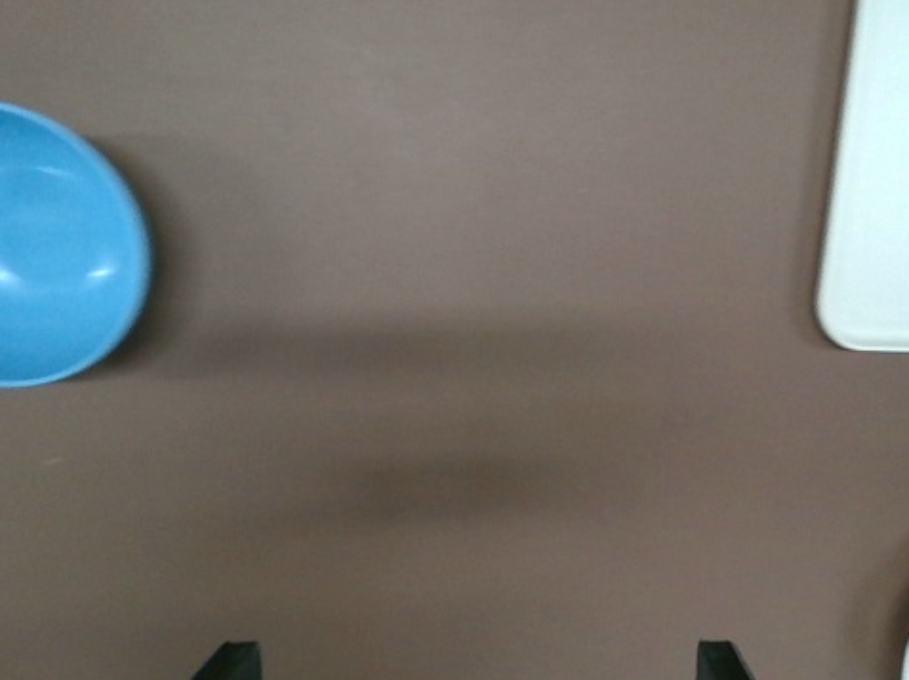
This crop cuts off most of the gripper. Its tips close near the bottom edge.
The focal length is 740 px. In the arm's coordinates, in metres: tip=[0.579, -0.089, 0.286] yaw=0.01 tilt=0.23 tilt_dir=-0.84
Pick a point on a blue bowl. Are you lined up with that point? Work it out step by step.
Blue bowl: at (29, 227)
Where the gripper would land: (437, 361)
Gap right in the image ≈ -0.209 m
Gap up in the image ≈ 0.086 m
Image right, in the arm's axes = (cos(yaw), sin(yaw)) = (cos(0.01), sin(0.01)) = (1.000, 0.010)
Image up, in the arm's axes = (-sin(yaw), cos(yaw)) = (-0.010, 1.000)
Move = gap right * image right + gap up * image up = -0.209 * (1.000, 0.010) + 0.086 * (-0.010, 1.000) = (-0.210, 0.084) m
Target = tip + move = (0.579, -0.089) + (-0.210, 0.084) = (0.369, -0.005) m
Length of the move = sqrt((-0.210)^2 + 0.084^2) = 0.226 m
Lined up (within 0.02 m)? 0.226 >= 0.02, so no
